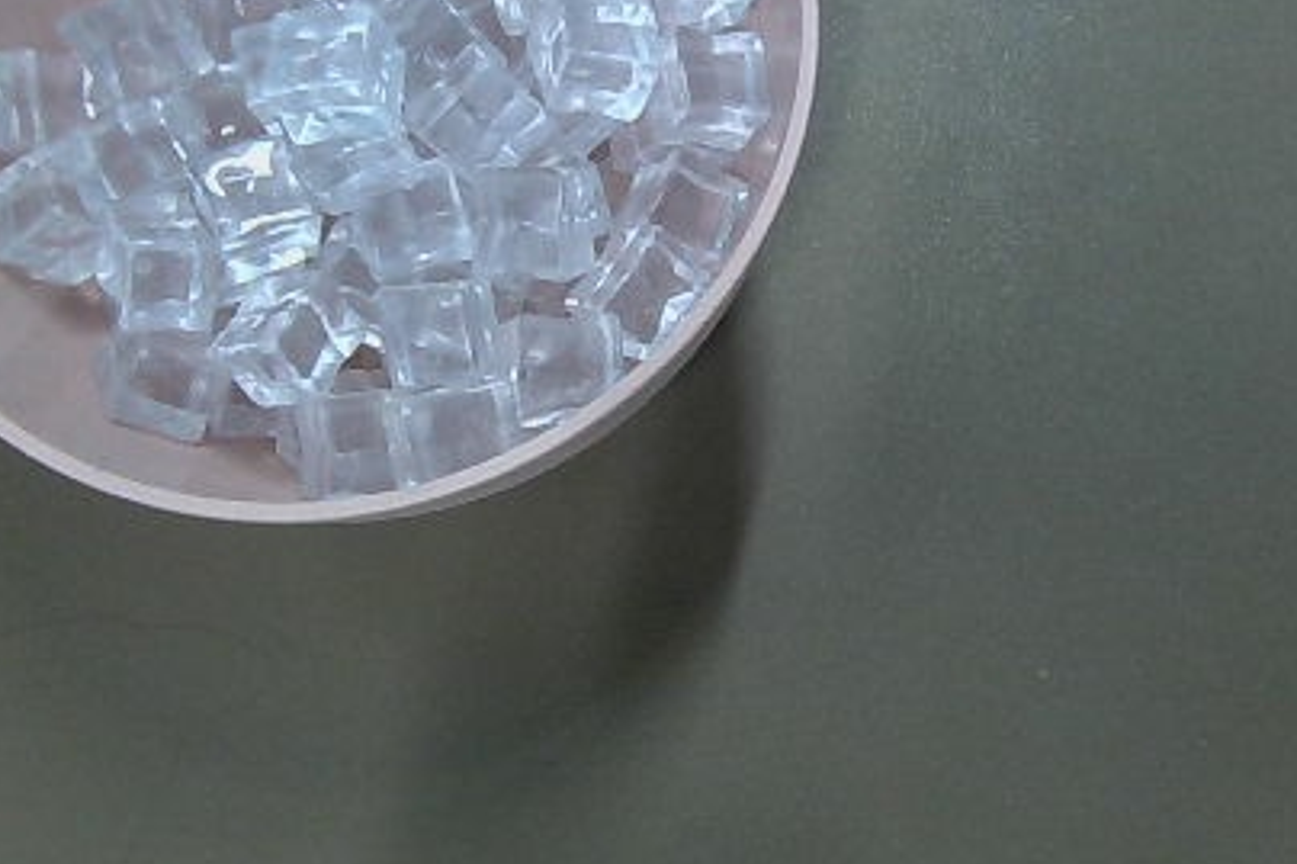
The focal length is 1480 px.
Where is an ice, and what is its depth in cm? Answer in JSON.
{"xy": [592, 36], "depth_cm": 33.3}
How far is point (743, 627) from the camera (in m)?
0.363
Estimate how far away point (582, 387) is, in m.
0.315
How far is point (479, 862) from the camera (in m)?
0.352
